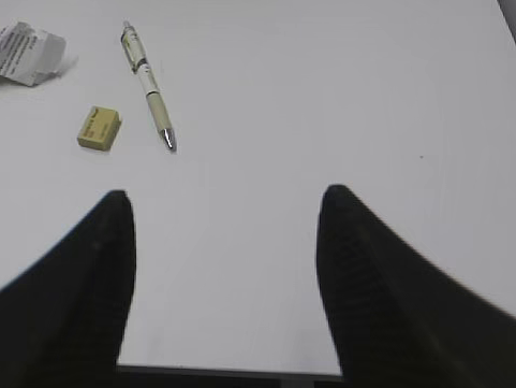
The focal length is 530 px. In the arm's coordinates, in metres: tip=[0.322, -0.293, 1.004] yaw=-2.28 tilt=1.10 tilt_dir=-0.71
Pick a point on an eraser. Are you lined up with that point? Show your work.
Eraser: at (98, 132)
Going straight down, the gripper lands: below the image
Offset right in the image ≈ -0.092 m
Offset up in the image ≈ 0.184 m
Image right, in the arm's axes = (cos(yaw), sin(yaw)) = (cos(-2.28), sin(-2.28)) = (-0.651, -0.759)
Image up, in the arm's axes = (-sin(yaw), cos(yaw)) = (0.759, -0.651)
Move = offset right × image right + offset up × image up = -0.092 × (-0.651, -0.759) + 0.184 × (0.759, -0.651) = (0.200, -0.050) m
Target = tip + move = (0.322, -0.293) + (0.200, -0.050) = (0.522, -0.343) m
Length of the move = √(0.200² + (-0.050)²) = 0.206 m
Lined up (within 0.02 m)? 0.206 ≥ 0.02, so no
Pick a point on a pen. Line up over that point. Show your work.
Pen: at (131, 41)
Going straight down, the gripper lands: below the image
Offset right in the image ≈ -0.078 m
Offset up in the image ≈ 0.286 m
Image right, in the arm's axes = (cos(yaw), sin(yaw)) = (cos(-2.28), sin(-2.28)) = (-0.651, -0.759)
Image up, in the arm's axes = (-sin(yaw), cos(yaw)) = (0.759, -0.651)
Move = offset right × image right + offset up × image up = -0.078 × (-0.651, -0.759) + 0.286 × (0.759, -0.651) = (0.268, -0.127) m
Target = tip + move = (0.322, -0.293) + (0.268, -0.127) = (0.590, -0.420) m
Length of the move = √(0.268² + (-0.127)²) = 0.297 m
Lined up before the move (within 0.02 m)? 0.297 ≥ 0.02, so no
